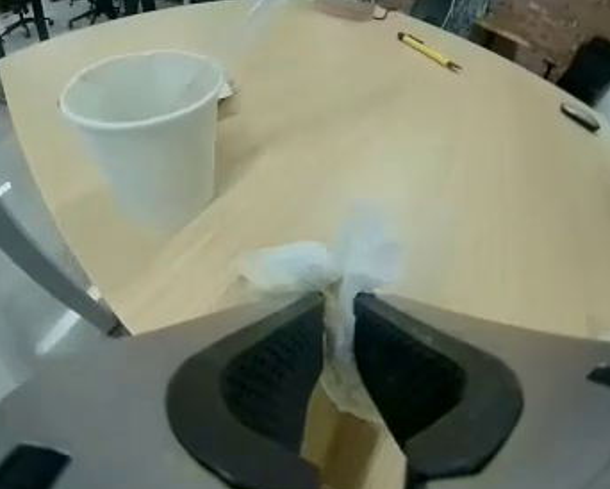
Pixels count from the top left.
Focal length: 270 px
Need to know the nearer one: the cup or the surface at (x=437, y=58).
The cup
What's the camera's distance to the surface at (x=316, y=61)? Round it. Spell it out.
Twenty-seven centimetres
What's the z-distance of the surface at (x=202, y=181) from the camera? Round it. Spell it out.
Thirteen centimetres
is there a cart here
No
